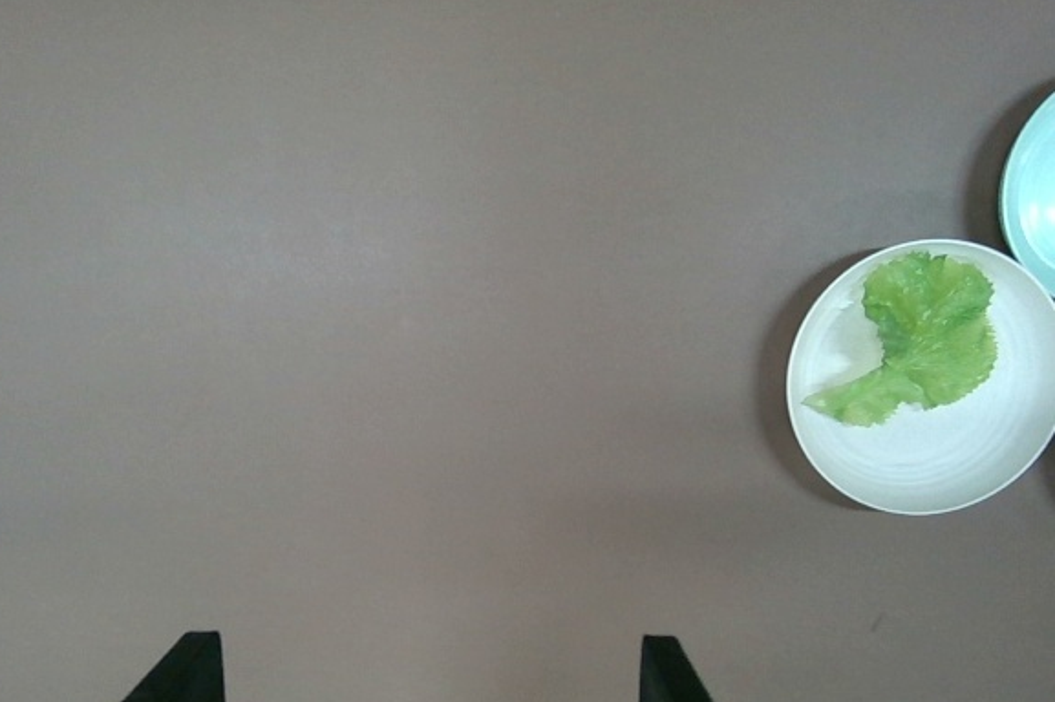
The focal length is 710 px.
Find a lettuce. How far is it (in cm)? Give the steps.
Location: (927, 300)
Edges: (878, 423), (960, 262)
Span in the image = sqrt((960 - 878)^2 + (423 - 262)^2) = 181 px
True span: about 14.4 cm
Distance = focal length * true span / span in the image = 710 * 14.4 / 181 = 56.5 cm
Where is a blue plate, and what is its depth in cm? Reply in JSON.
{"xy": [1028, 180], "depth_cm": 56.5}
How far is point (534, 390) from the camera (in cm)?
61.8
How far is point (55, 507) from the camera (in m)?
0.652
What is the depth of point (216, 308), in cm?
62.1
